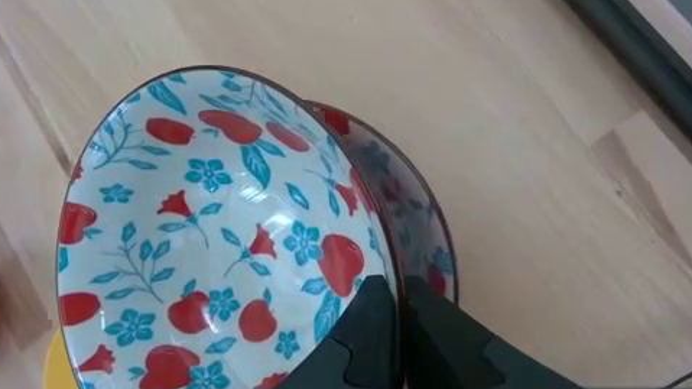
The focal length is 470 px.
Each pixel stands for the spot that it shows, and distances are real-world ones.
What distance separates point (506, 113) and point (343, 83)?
71 mm

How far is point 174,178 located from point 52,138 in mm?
346

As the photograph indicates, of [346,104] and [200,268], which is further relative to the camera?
[346,104]

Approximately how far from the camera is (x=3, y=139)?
44.8 cm

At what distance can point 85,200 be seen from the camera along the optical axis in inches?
6.08

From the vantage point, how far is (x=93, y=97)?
0.792 ft

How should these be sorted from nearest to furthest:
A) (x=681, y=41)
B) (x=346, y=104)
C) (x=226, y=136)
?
1. (x=226, y=136)
2. (x=346, y=104)
3. (x=681, y=41)

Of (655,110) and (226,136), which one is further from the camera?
(655,110)

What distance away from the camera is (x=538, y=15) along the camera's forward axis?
323 mm

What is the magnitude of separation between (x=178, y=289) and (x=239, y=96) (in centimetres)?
7.4

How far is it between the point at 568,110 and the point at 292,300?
245 millimetres

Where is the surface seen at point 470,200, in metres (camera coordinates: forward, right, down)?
(0.191, 0.051, 0.002)

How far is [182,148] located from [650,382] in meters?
0.186

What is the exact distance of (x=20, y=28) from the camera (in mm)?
258

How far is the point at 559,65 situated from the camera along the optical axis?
12.47 inches

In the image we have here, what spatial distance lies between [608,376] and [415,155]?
0.113 meters

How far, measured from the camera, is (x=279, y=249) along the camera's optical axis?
16.2cm

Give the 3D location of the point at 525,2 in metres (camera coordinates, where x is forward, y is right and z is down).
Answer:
(0.326, 0.124, -0.133)

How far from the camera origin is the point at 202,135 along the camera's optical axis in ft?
0.501

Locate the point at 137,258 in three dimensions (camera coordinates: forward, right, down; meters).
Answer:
(0.162, -0.072, 0.022)

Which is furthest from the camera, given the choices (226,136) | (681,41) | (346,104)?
(681,41)

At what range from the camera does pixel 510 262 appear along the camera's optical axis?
184mm

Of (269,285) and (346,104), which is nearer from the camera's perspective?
(269,285)
